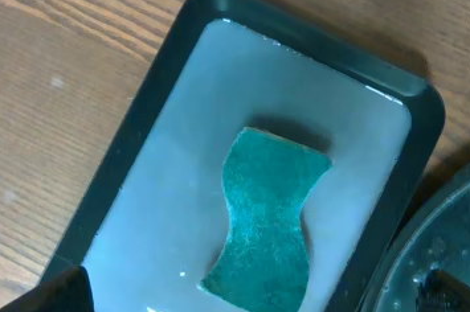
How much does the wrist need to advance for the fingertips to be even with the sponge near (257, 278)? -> Roughly 136 millimeters
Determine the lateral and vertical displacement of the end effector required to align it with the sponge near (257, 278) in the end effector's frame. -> Right by 2 millimeters and down by 128 millimeters
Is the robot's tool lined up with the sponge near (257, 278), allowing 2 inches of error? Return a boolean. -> False
